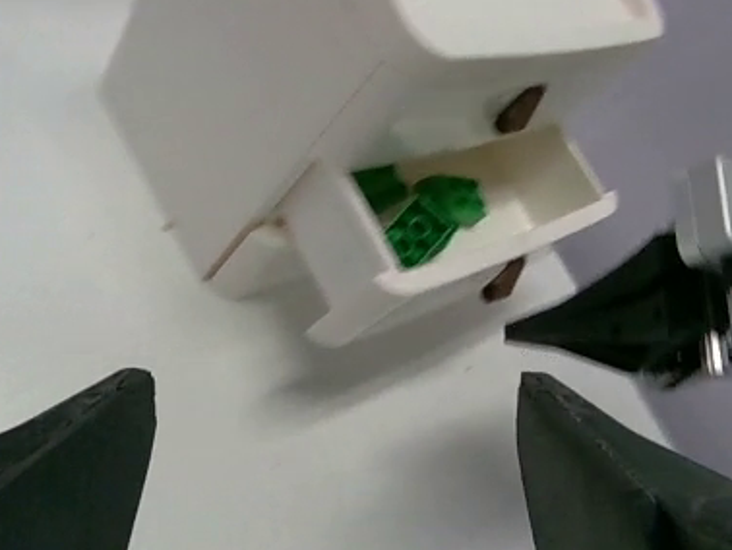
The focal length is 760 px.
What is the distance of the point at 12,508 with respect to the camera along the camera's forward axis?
0.09 metres

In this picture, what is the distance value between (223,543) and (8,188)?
0.26 m

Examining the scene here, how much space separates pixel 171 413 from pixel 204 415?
22 mm

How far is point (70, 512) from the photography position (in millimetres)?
106

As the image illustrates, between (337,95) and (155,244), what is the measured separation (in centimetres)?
19.0

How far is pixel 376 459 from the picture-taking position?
53.6cm

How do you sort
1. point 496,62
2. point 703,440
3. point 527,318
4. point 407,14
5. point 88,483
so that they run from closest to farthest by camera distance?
point 88,483 → point 407,14 → point 496,62 → point 527,318 → point 703,440

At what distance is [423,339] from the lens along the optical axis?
2.020ft

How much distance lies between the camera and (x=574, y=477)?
0.348ft

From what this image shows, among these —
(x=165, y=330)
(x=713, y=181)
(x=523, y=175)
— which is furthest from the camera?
(x=523, y=175)

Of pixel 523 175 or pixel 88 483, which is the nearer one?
pixel 88 483

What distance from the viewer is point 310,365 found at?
54.4 centimetres

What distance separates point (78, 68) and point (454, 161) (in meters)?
0.29

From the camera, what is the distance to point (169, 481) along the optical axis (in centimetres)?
44.7

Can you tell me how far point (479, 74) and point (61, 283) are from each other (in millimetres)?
281

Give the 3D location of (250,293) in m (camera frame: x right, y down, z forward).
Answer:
(-0.082, 0.014, 0.543)

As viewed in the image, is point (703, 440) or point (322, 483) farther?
point (703, 440)

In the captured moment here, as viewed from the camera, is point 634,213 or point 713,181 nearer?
point 713,181

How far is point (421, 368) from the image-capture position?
599 mm

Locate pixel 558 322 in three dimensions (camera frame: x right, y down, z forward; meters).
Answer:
(0.105, 0.026, 0.415)

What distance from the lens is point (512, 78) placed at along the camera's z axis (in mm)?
430

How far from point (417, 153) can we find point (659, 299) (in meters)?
0.17

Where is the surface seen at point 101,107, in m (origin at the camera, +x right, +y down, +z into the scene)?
(-0.191, -0.121, 0.551)
